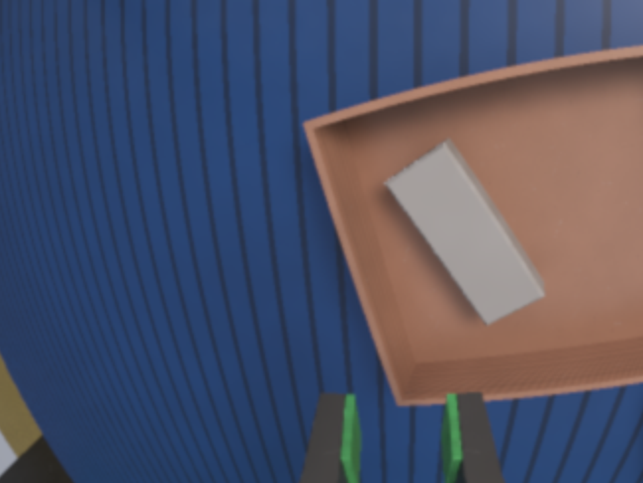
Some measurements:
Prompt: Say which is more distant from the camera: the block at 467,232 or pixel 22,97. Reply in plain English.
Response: It would be pixel 22,97.

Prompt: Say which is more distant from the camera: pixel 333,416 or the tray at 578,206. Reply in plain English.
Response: It would be the tray at 578,206.

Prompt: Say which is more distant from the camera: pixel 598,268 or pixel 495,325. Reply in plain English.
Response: It would be pixel 495,325.

